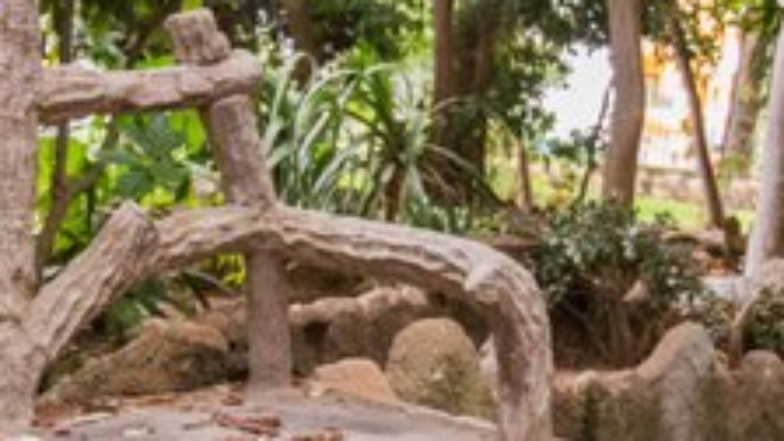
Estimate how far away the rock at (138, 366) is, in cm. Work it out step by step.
Opposite edges: (47, 390), (229, 365)
Physical size ≈ 36.9 cm
Apparent size = sqrt((229 - 47)^2 + (390 - 365)^2) = 184 px
Focal length ≈ 1540 px
Depth = focal length * physical size / apparent size = 1540 * 36.9 / 184 = 308.8 cm
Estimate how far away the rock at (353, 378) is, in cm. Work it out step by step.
Opposite edges: (308, 381), (396, 394)
Physical size ≈ 18.7 cm
Apparent size = sqrt((396 - 308)^2 + (394 - 381)^2) = 89 px
Depth = focal length * physical size / apparent size = 1540 * 18.7 / 89 = 323.6 cm
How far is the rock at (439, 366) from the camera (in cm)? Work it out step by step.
Opposite edges: (386, 374), (490, 375)
Physical size ≈ 23.8 cm
Apparent size = sqrt((490 - 386)^2 + (375 - 374)^2) = 104 px
Depth = focal length * physical size / apparent size = 1540 * 23.8 / 104 = 352.4 cm
